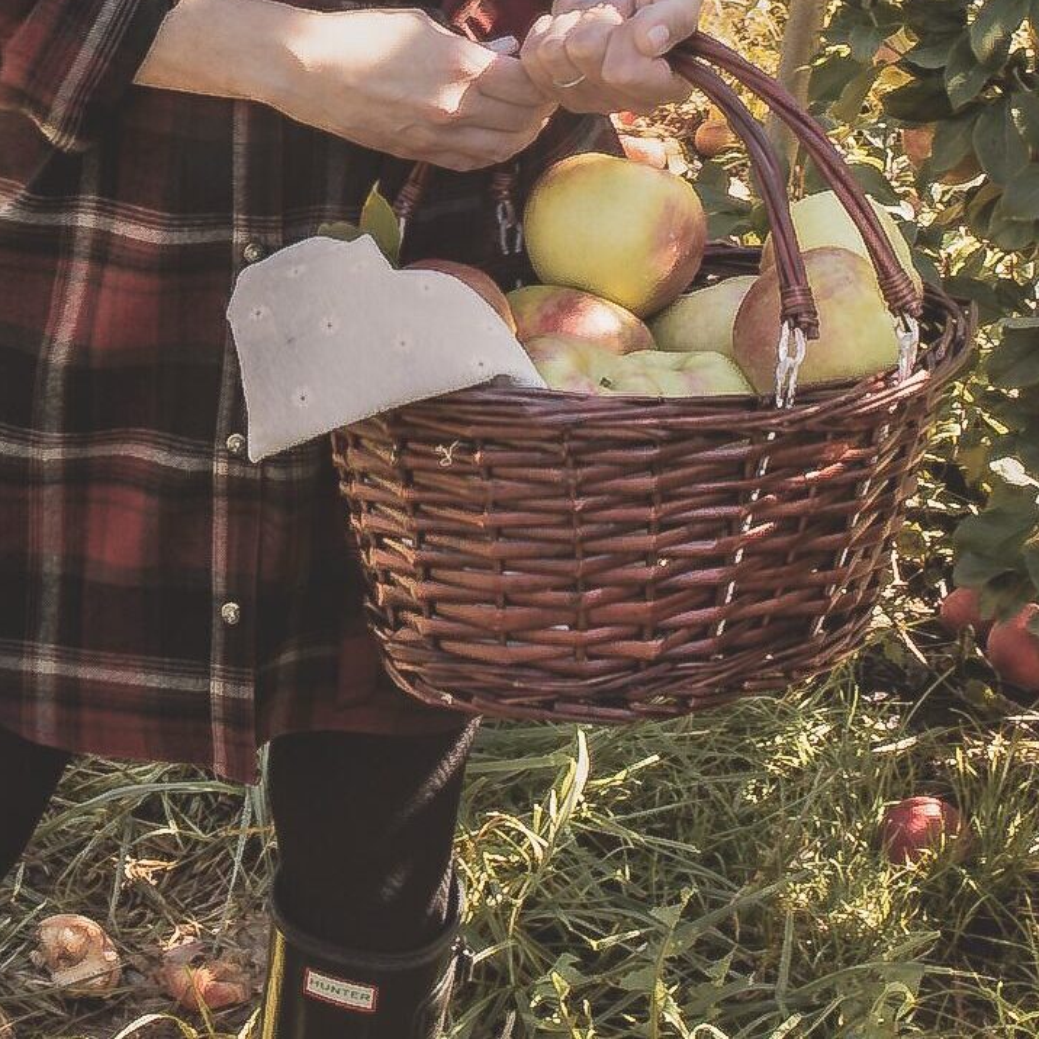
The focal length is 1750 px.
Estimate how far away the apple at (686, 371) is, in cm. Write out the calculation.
Opposite edges: (602, 379), (746, 380)
Real size ≈ 9.0 cm
Size in the image = sqrt((746 - 602)^2 + (380 - 379)^2) = 144 px
Depth = focal length * real size / size in the image = 1750 * 9.0 / 144 = 109.4 cm
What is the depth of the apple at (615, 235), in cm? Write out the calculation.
Opposite edges: (527, 202), (701, 264)
Real size ≈ 12.8 cm
Size in the image = sqrt((701 - 527)^2 + (264 - 202)^2) = 185 px
Depth = focal length * real size / size in the image = 1750 * 12.8 / 185 = 121.1 cm
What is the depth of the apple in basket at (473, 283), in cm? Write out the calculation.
Opposite edges: (411, 263), (517, 332)
Real size ≈ 8.0 cm
Size in the image = sqrt((517 - 411)^2 + (332 - 263)^2) = 126 px
Depth = focal length * real size / size in the image = 1750 * 8.0 / 126 = 111.1 cm
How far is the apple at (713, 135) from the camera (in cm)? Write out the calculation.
Opposite edges: (692, 148), (731, 129)
Real size ≈ 8.7 cm
Size in the image = sqrt((731 - 692)^2 + (148 - 129)^2) = 43 px
Depth = focal length * real size / size in the image = 1750 * 8.7 / 43 = 354.1 cm
